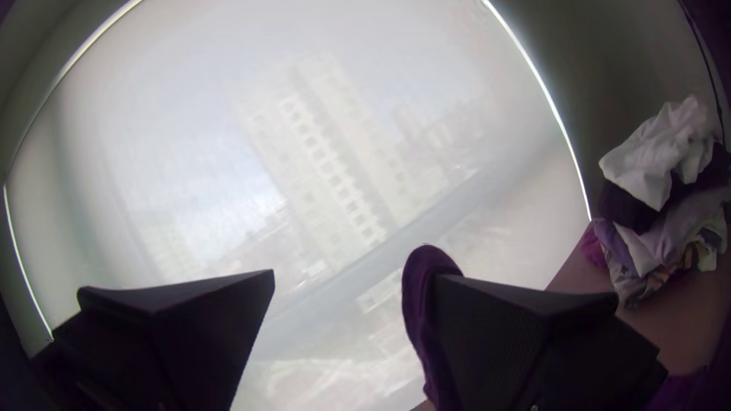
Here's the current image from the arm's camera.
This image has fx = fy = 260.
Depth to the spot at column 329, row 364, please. Around 530 millimeters.
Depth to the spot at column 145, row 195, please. Around 463 millimeters.
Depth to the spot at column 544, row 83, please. Around 613 millimeters.
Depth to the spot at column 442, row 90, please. Around 567 millimeters.
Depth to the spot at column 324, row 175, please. Around 529 millimeters.
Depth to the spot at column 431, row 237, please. Around 566 millimeters.
